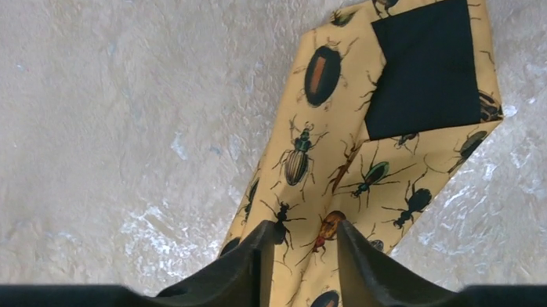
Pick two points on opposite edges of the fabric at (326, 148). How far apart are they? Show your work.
True span ≈ 7.7 cm
Edges: (278, 110), (415, 219)
Span in the image = √((415 − 278)² + (219 − 110)²) = 175 px
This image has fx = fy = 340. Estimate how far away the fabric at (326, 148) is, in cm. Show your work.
Distance = focal length × true span ÷ span in the image = 340 × 7.7 ÷ 175 = 15.0 cm
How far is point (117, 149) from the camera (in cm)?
16.6
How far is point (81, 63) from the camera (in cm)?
15.5
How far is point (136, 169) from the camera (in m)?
0.17
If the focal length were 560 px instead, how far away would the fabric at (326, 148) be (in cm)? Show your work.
Distance = focal length × true span ÷ span in the image = 560 × 7.7 ÷ 175 = 24.6 cm
